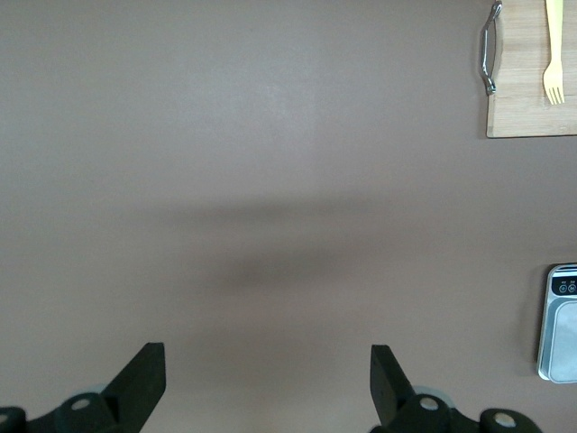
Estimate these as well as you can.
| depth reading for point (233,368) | 0.565 metres. |
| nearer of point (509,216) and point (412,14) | Point (412,14). |
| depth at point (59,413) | 0.101 metres. |
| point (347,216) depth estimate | 0.520 metres. |
